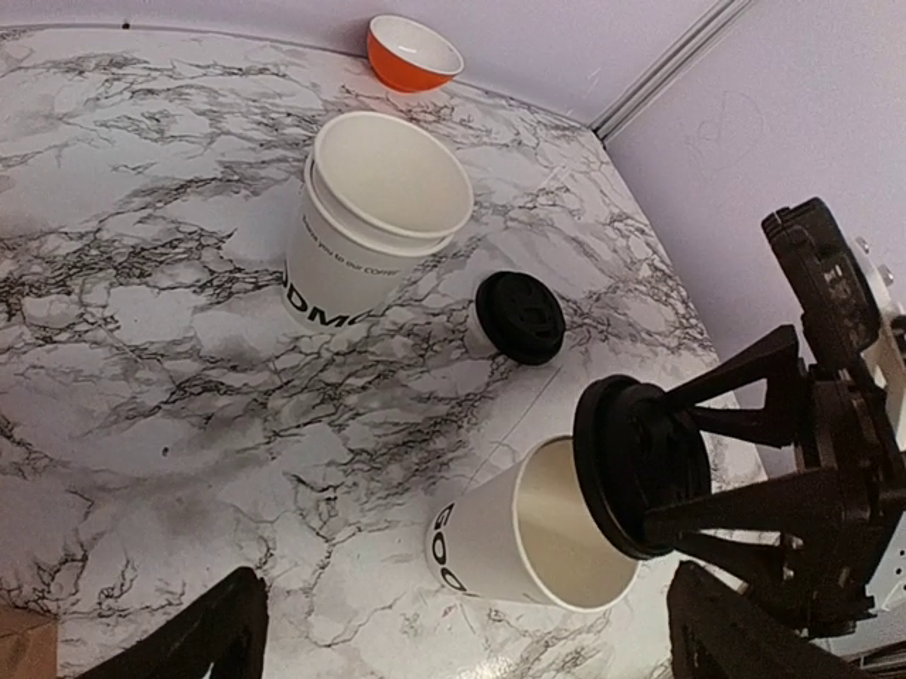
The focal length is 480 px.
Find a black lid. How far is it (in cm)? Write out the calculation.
Position in the image: (520, 314)
Endpoints: (488, 279), (554, 355)
Span in pixels = sqrt((554 - 488)**2 + (355 - 279)**2) = 101 px
True span ~ 8.5 cm
Depth = focal length * true span / span in pixels = 480 * 8.5 / 101 = 40.4 cm
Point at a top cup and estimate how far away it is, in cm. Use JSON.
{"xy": [398, 183], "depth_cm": 26.3}
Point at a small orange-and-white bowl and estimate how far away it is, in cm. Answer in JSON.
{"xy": [411, 67], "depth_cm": 43.6}
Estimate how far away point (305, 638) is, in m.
0.217
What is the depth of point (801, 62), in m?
0.495
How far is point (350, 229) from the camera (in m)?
0.214
